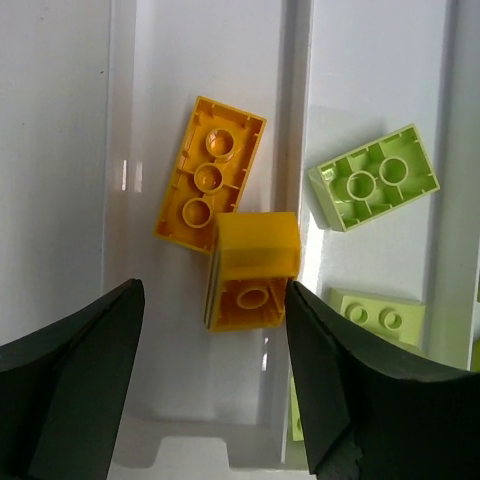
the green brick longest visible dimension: 2.0 inches.
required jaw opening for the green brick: 1.2 inches.
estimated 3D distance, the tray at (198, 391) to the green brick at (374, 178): 5.3 inches.
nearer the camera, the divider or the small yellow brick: The small yellow brick.
